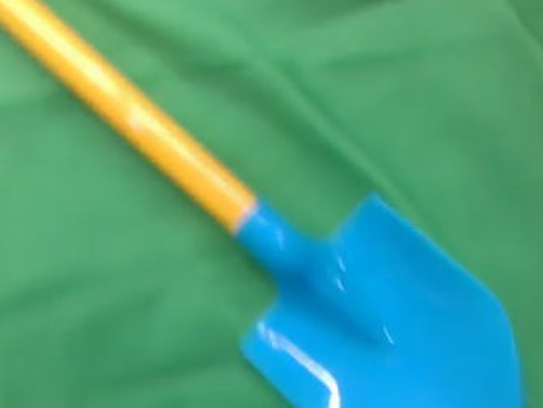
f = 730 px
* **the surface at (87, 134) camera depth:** 36.5cm
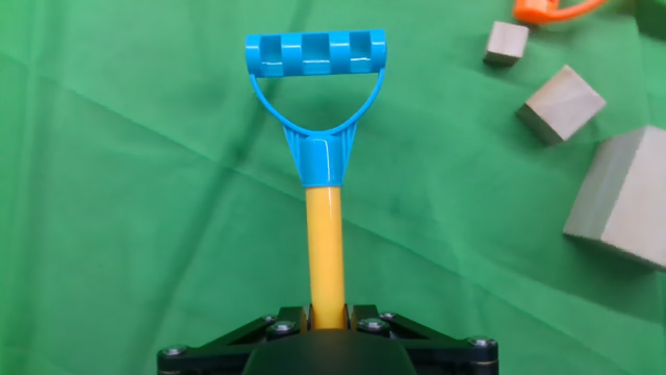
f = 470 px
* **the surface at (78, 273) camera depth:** 33.1cm
